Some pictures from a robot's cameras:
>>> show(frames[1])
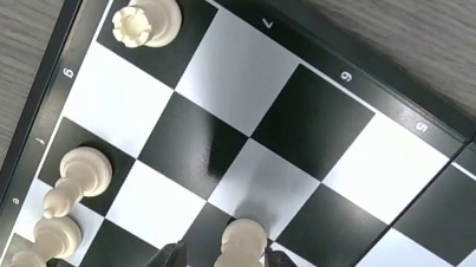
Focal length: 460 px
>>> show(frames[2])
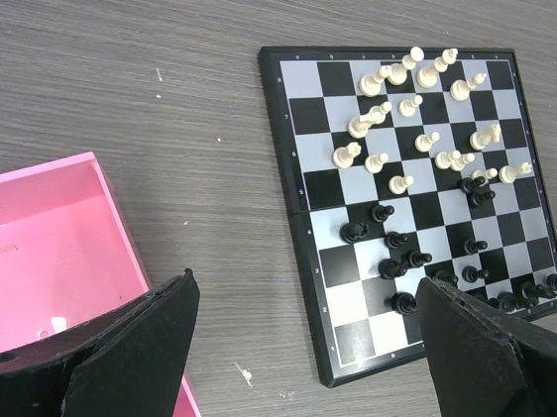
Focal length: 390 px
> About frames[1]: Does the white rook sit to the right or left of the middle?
left
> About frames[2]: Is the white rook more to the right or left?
right
